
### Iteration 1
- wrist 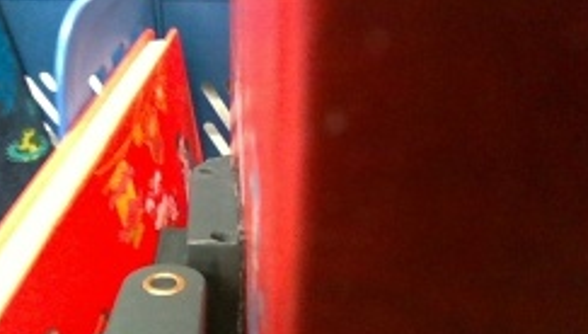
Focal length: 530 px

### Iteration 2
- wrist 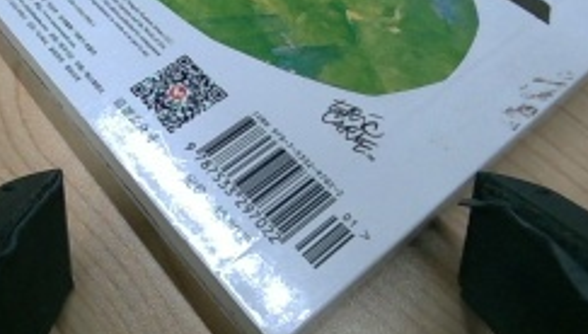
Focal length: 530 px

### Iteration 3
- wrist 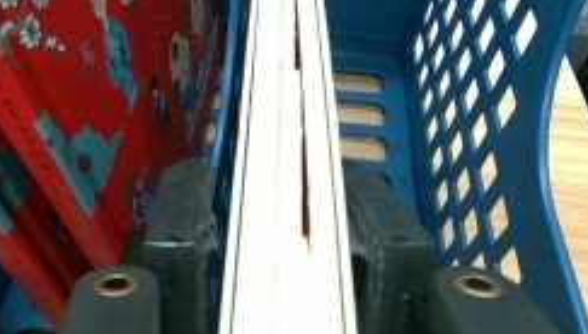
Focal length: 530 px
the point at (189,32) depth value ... 22.1 centimetres
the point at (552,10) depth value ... 14.5 centimetres
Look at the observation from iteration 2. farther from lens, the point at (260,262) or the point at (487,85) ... the point at (487,85)
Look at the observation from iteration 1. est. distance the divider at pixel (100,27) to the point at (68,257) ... 7.1 centimetres
